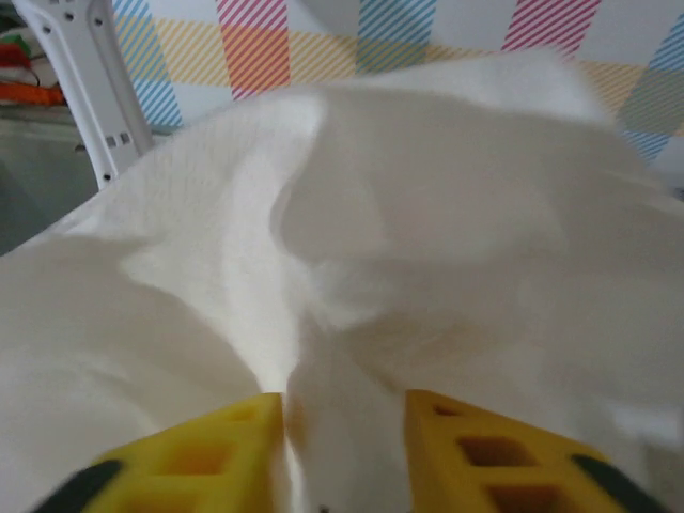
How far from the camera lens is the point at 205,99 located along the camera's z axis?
0.61m

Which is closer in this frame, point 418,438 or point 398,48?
point 418,438

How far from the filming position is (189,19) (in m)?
0.52

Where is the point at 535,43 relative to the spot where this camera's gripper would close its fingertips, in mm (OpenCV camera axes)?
(232, -287, 395)

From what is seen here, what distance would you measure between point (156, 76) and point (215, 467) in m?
0.64

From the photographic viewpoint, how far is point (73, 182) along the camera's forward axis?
568mm

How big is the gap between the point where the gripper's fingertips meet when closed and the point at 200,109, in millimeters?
624

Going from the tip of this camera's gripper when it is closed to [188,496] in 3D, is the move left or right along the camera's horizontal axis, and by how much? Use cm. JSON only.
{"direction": "left", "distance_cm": 2.2}

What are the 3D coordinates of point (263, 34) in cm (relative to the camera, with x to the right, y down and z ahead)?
(-9.2, -27.8, 52.1)

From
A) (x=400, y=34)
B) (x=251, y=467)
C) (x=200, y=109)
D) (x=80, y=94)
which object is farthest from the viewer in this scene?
(x=200, y=109)

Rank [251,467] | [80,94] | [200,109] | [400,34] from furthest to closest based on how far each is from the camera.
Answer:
[200,109] → [400,34] → [80,94] → [251,467]

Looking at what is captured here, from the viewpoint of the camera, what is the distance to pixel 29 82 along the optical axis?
67.9 centimetres

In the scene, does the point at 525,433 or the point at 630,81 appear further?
the point at 630,81

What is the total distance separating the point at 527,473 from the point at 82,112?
0.36 m

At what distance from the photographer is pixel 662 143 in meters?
0.57

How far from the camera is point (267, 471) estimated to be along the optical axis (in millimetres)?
74

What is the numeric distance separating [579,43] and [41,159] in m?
0.72

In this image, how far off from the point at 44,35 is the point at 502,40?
18.07 inches

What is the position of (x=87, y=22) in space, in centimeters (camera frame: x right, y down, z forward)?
(-18.2, -17.1, 30.3)

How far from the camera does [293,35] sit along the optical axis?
517mm

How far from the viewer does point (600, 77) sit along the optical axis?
20.17 inches

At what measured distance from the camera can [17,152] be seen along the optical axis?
23.61 inches

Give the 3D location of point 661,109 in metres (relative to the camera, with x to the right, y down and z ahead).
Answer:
(0.417, -0.191, 0.536)

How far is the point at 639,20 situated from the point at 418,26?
0.24 metres

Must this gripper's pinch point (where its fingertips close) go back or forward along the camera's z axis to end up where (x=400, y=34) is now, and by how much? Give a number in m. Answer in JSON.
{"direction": "forward", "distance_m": 0.407}

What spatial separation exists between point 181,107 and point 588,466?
67.5 cm

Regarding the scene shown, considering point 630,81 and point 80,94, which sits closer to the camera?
point 80,94
